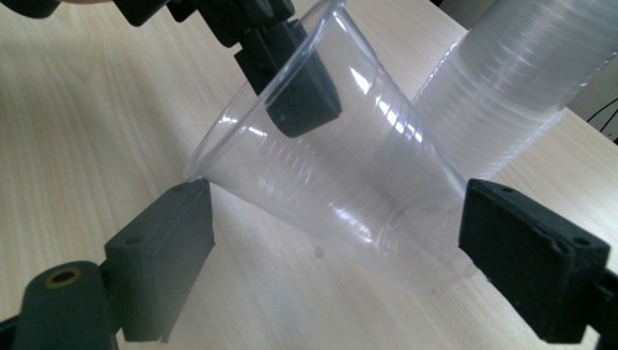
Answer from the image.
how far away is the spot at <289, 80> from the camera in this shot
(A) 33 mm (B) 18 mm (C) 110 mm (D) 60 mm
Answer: (C)
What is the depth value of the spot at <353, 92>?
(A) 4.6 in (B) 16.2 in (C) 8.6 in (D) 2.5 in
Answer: (A)
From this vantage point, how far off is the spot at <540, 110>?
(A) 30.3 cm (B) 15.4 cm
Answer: (B)
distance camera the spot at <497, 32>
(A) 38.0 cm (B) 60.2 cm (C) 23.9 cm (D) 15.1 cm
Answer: (D)
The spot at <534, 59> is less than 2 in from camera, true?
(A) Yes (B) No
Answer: (B)
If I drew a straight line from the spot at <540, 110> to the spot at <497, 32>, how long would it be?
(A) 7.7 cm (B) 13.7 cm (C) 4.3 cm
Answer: (C)
